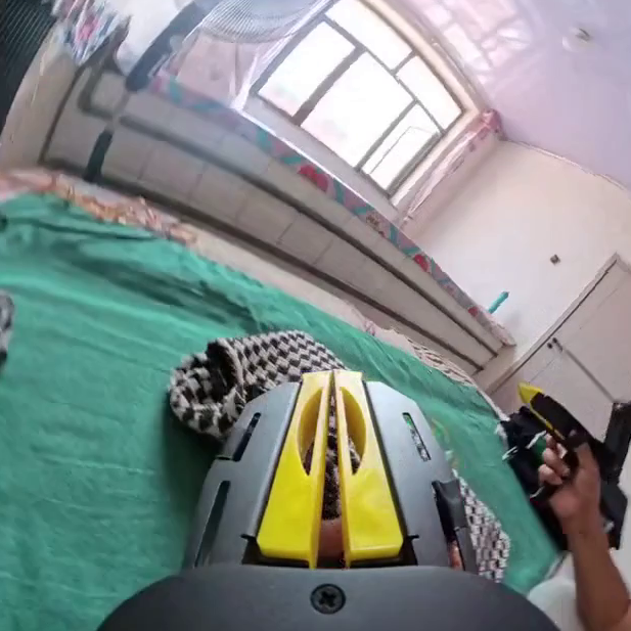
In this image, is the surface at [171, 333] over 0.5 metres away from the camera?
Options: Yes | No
No
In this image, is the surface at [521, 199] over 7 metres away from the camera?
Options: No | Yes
No
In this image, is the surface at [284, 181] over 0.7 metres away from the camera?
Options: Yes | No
Yes
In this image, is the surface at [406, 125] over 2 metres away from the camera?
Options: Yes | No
Yes
